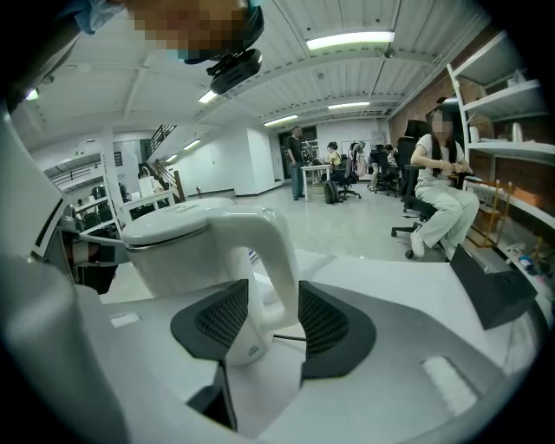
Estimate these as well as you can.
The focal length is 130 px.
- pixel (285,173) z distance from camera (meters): 5.729
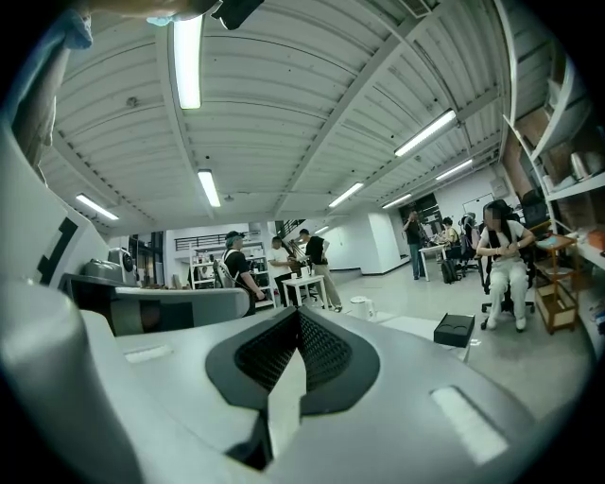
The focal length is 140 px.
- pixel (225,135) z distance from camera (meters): 1.540
